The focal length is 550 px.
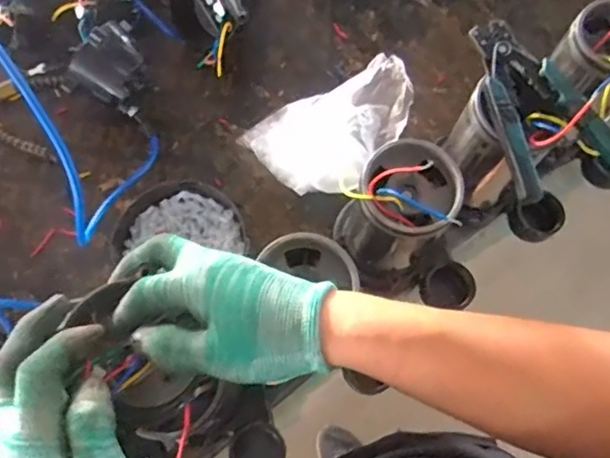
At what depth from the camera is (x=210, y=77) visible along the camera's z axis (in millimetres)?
694

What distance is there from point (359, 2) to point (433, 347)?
56.2cm

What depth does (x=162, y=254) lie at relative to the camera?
0.376 m

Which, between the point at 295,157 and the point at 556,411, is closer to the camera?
the point at 556,411

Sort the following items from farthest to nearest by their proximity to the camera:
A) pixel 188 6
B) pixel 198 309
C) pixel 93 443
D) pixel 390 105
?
pixel 188 6
pixel 390 105
pixel 198 309
pixel 93 443

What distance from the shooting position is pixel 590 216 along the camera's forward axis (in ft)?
4.515

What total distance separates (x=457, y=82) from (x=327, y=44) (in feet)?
0.583

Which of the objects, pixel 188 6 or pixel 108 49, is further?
pixel 188 6

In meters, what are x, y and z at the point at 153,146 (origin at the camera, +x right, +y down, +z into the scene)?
(-0.182, -0.099, 0.662)

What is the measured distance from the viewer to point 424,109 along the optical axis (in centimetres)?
70.4

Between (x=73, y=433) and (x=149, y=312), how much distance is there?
0.269ft

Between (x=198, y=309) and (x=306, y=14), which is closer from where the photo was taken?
(x=198, y=309)

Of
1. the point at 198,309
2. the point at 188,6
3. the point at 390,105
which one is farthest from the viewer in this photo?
the point at 188,6

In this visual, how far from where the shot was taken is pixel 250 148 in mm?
675

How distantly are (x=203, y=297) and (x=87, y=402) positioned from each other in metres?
0.087

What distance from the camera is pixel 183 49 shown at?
696mm

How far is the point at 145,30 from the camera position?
689mm

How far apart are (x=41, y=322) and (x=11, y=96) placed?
18.09 inches

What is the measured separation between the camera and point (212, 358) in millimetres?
328

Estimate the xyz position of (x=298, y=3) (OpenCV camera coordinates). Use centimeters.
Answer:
(-0.8, -29.6, 72.1)

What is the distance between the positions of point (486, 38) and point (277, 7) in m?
0.308

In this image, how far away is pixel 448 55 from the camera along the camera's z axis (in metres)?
0.729

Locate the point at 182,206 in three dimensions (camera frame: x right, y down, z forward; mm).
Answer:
(-142, -26, 636)
